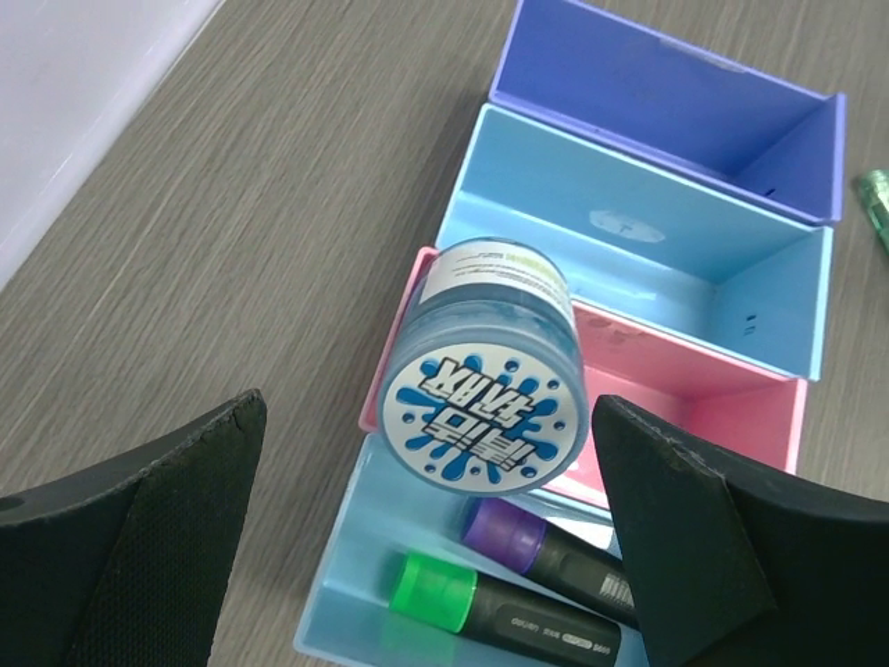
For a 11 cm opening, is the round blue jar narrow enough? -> Yep
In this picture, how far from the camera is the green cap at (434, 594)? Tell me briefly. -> The green cap at (434, 594) lies at roughly 23.3 cm from the camera.
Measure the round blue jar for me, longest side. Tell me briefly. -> Measured end to end, the round blue jar is approximately 8.9 cm.
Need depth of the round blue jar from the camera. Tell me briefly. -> The distance from the camera to the round blue jar is 16.2 cm.
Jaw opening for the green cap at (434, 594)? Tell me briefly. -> To fit around the green cap at (434, 594), the fingers should spread 3.3 cm.
